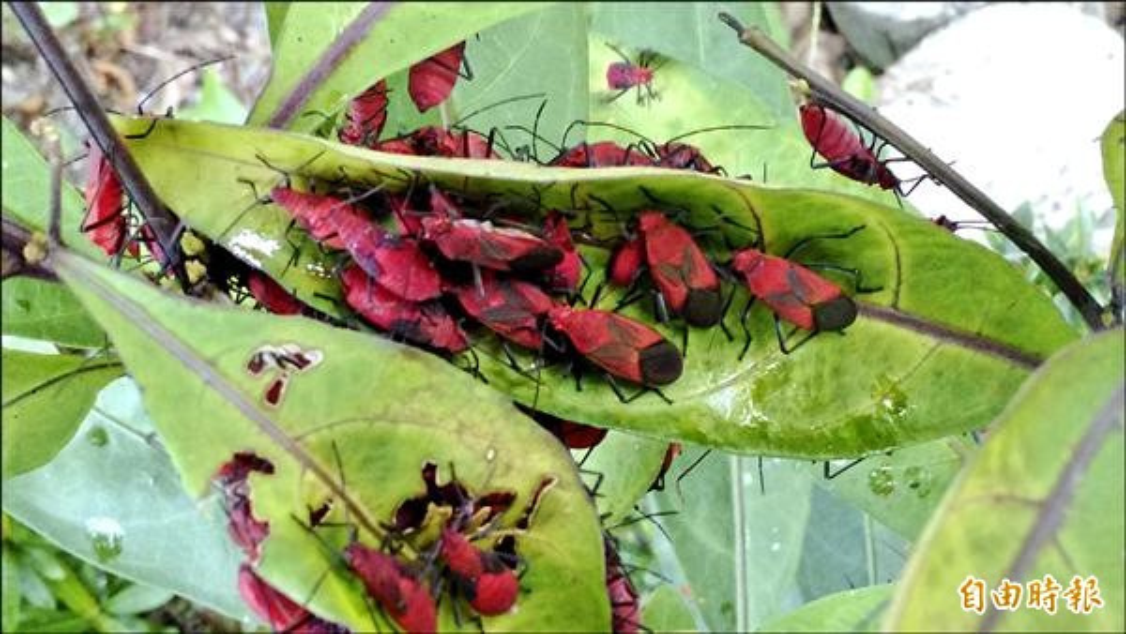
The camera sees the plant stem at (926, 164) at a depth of 22.8 centimeters.
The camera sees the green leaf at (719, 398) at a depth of 23.6 centimeters.
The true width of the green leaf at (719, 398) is 2.8 centimeters.
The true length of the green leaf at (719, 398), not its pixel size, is 9.9 centimeters.
